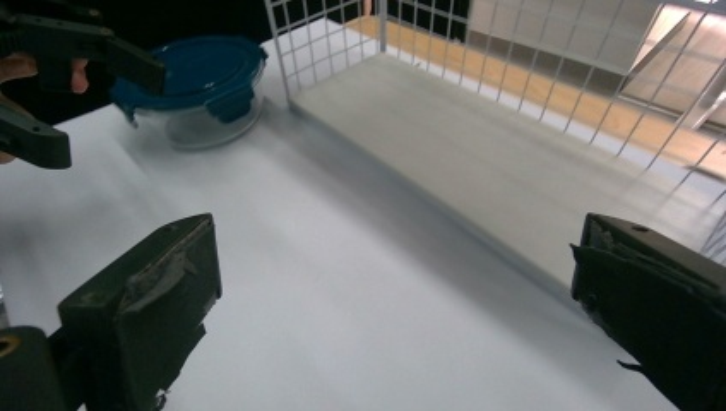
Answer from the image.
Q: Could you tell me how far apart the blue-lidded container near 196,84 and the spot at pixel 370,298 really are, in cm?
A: 27.8
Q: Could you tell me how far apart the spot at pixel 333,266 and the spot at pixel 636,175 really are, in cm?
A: 26.9
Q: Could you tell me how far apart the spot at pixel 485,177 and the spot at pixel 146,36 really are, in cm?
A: 54.1
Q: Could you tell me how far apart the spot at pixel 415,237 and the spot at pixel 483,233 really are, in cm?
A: 5.4
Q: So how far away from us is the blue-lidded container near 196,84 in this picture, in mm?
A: 375
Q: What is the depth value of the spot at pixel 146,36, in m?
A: 0.556
